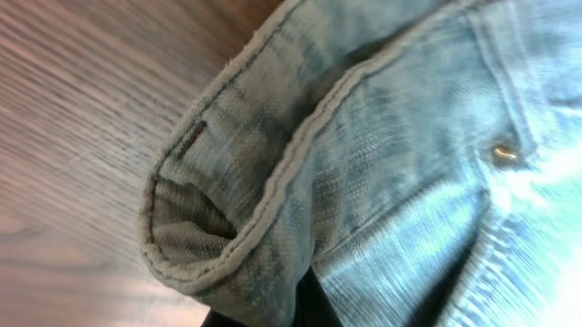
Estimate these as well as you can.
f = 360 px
What's the distance from my viewpoint to the spot at (211,35), in centimetres?
10.2 centimetres.

What distance separates the spot at (496,130) from the camera, in centimetres?
10.7 centimetres.

How far from the camera would you say the spot at (308,34) is, in centimetres?
9.5 centimetres.

what is distance of the spot at (10,144) to the camera
In centimetres, please.
11.6 centimetres.

At what distance from the camera does the spot at (398,126) appear, in centimetres?
10.6 centimetres.

What depth does the camera see the spot at (230,3) at, in centimetres?
9.8 centimetres.

Estimate depth: the spot at (234,304). In centimetres, please.
7.0 centimetres.

What is the true 3D distance from the spot at (230,3) to the spot at (398,126), in centimetres?
6.0 centimetres.

